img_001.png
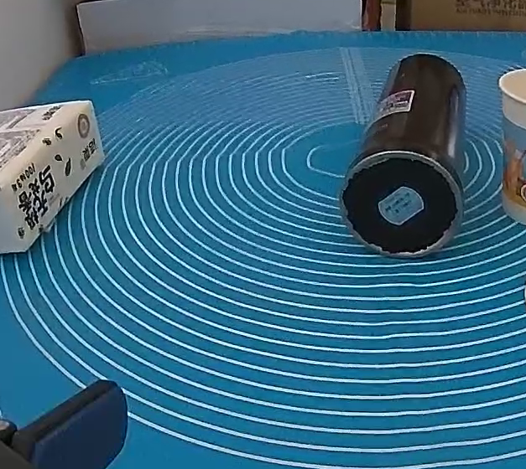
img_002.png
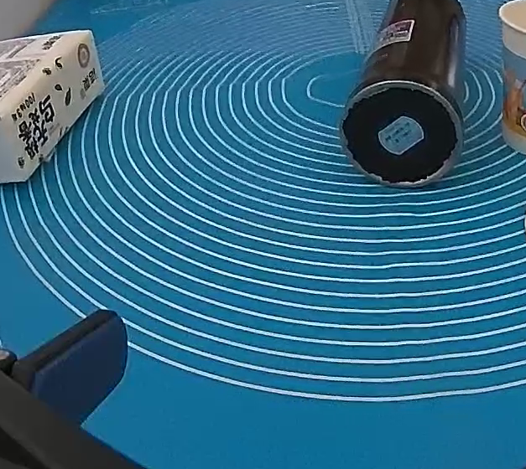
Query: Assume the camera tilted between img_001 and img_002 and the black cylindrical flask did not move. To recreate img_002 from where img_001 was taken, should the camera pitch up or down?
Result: Down
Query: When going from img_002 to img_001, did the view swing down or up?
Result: Up
